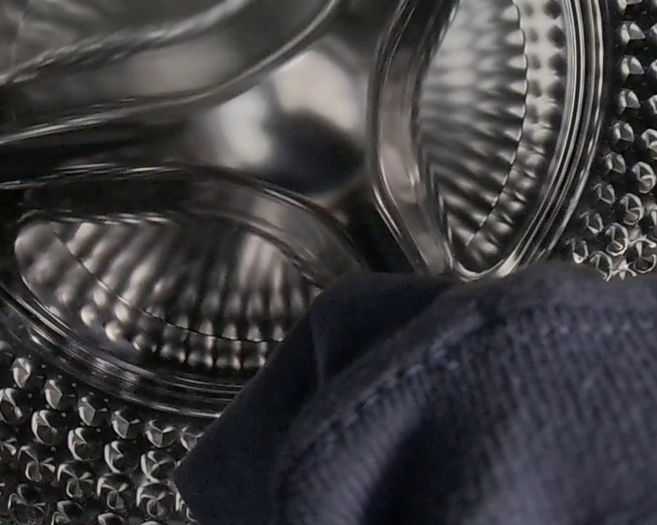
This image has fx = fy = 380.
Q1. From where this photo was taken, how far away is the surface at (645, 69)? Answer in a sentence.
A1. The camera is separated from the surface at (645, 69) by 6.9 inches.

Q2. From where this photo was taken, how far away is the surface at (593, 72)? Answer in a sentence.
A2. The camera is separated from the surface at (593, 72) by 8.6 inches.

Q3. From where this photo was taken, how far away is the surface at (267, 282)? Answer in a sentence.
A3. The camera is separated from the surface at (267, 282) by 10.1 inches.

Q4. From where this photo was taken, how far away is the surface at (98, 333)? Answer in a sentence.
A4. The camera is separated from the surface at (98, 333) by 10.9 inches.

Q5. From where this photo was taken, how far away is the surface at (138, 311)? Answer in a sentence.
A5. The camera is separated from the surface at (138, 311) by 10.9 inches.

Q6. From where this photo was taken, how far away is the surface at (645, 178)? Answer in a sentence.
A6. The camera is separated from the surface at (645, 178) by 7.9 inches.

